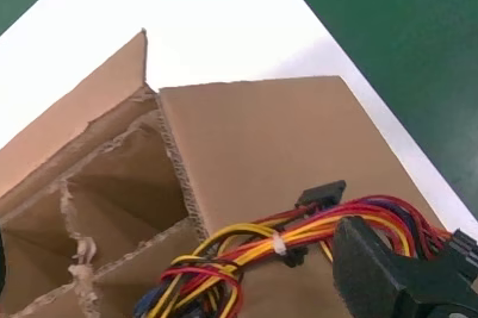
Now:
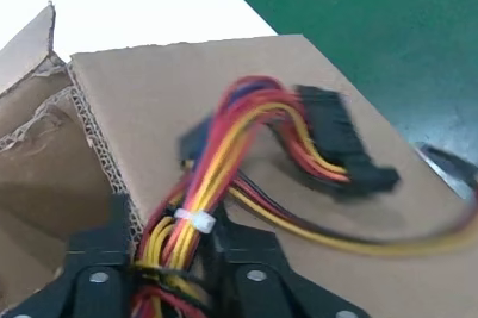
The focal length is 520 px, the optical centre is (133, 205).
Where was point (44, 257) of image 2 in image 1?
[128, 232]
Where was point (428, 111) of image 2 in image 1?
out of view
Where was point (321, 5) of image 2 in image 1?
out of view
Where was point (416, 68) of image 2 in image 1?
out of view
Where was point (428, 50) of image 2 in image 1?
out of view
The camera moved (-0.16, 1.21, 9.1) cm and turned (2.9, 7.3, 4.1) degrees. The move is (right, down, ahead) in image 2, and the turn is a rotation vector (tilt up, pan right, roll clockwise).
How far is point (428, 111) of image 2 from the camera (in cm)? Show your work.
Match in image 1: out of view, so can't triangulate
Depth by eye ≈ 107.2 cm
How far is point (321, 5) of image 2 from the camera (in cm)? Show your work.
Match in image 1: out of view, so can't triangulate
Depth by eye ≈ 130.9 cm
